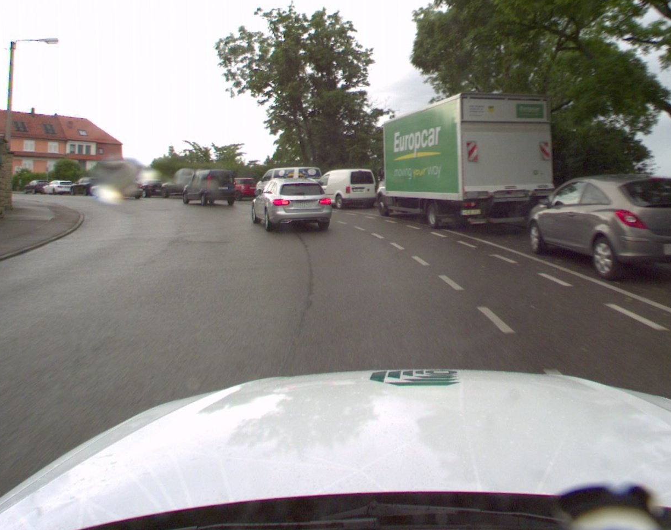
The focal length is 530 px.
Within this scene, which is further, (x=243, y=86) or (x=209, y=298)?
(x=243, y=86)

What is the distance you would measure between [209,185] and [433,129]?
1614 cm

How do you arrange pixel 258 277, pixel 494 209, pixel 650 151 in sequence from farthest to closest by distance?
pixel 650 151
pixel 494 209
pixel 258 277

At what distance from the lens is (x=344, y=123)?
3243 cm

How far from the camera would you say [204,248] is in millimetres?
12395

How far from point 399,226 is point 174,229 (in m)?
6.81

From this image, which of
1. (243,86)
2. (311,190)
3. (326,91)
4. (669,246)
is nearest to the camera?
(669,246)

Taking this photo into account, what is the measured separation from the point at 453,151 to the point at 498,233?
2.30 metres

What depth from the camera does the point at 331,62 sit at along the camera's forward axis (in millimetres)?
31905

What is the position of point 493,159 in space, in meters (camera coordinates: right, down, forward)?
(3.86, -2.47, 12.30)

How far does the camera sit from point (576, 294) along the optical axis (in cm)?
654

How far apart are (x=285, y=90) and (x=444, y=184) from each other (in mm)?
21182

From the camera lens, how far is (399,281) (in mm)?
7901

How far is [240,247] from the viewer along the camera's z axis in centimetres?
1224

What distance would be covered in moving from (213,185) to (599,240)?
22.4m

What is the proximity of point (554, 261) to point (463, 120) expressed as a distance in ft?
15.3

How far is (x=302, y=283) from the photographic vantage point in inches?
314

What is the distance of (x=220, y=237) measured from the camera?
47.1 feet

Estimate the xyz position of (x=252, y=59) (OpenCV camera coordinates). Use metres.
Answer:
(-5.91, -14.68, 37.78)

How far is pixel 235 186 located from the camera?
27.7m

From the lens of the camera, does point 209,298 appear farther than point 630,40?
No

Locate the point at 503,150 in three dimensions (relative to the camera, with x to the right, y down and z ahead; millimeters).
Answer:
(4141, -2706, 12313)

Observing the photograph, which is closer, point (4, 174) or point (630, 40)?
point (630, 40)
